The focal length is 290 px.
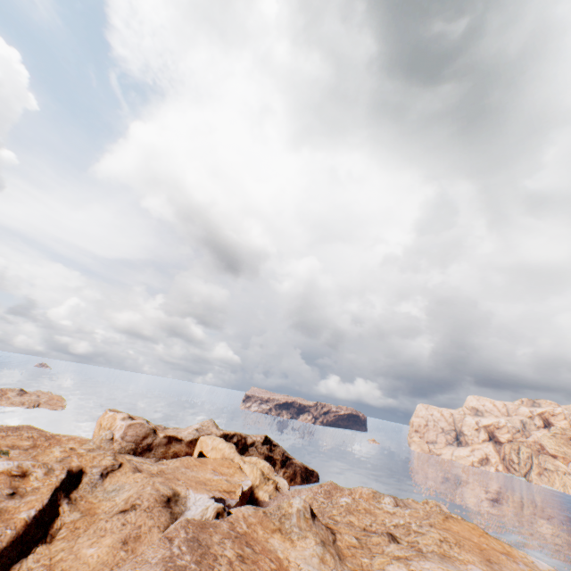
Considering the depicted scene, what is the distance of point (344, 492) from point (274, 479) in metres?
11.7

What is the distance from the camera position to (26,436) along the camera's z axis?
45344mm

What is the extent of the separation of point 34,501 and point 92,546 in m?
6.55

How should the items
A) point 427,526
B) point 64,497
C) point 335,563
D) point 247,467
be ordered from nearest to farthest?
1. point 335,563
2. point 64,497
3. point 427,526
4. point 247,467

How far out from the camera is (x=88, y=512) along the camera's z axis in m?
24.4

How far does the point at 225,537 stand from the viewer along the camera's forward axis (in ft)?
66.8

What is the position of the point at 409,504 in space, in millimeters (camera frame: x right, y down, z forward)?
(21443, 37736, 49188)

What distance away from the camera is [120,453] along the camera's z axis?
48656mm

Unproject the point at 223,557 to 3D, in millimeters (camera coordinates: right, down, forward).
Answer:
(-3957, 17336, 18219)

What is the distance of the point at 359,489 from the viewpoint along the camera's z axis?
4744 centimetres

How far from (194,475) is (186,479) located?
2.32 meters

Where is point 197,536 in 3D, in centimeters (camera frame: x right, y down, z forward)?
(-589, 1684, 1914)

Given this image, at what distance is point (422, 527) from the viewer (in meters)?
28.2

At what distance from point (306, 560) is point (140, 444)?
41601mm

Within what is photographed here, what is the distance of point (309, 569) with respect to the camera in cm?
2019

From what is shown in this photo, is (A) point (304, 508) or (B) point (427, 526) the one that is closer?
(A) point (304, 508)

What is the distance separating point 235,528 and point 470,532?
2475 cm

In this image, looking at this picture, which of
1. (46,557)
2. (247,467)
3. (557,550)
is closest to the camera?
(46,557)

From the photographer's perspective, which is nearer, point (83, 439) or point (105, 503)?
point (105, 503)

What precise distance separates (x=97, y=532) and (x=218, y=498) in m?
10.0

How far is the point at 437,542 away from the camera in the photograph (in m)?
26.2

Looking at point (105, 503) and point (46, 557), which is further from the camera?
point (105, 503)

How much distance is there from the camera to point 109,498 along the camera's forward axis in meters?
26.8
